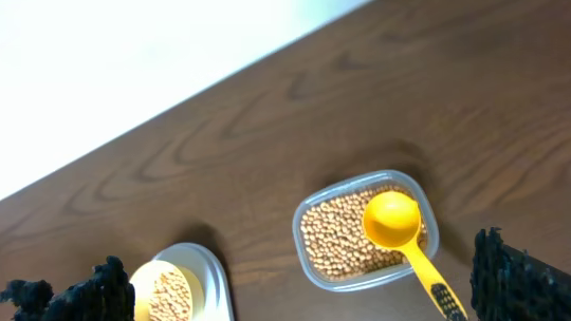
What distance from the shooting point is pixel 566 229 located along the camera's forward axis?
37.3 centimetres

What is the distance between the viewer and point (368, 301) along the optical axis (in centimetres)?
44.0

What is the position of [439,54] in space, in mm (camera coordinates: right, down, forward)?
(219, -151, 483)

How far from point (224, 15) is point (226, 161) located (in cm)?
22.8

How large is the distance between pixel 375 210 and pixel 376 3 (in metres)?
0.337

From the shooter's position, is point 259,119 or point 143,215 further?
point 143,215

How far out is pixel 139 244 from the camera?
2.022 feet

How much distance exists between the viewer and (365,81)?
513mm

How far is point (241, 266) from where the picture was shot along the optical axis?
0.524 metres

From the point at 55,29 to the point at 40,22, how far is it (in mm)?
17

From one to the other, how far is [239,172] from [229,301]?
19.7 cm

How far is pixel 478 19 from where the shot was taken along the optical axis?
474 mm

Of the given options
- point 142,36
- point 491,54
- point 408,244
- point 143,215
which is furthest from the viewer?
point 143,215

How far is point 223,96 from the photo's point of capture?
613mm

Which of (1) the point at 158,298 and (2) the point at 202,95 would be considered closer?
(1) the point at 158,298

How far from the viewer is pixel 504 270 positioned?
7.6 cm

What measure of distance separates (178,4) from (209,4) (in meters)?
0.042

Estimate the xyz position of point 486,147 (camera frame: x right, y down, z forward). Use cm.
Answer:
(25.5, -1.7, 43.0)

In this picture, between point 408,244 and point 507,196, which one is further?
point 507,196

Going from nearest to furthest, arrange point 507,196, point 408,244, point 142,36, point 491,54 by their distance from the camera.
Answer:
point 408,244 < point 507,196 < point 491,54 < point 142,36

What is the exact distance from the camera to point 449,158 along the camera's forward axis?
44.0cm

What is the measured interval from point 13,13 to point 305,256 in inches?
18.02

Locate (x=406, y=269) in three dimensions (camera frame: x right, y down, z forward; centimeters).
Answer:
(12.9, 11.7, 36.5)
